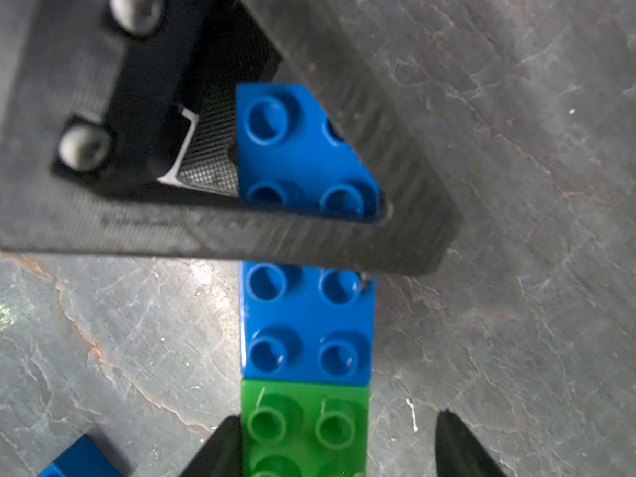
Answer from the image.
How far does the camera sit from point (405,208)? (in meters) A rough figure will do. around 0.07m
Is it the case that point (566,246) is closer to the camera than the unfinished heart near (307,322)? no
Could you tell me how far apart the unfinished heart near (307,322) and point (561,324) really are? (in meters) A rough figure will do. around 0.13m
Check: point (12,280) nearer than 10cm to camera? no
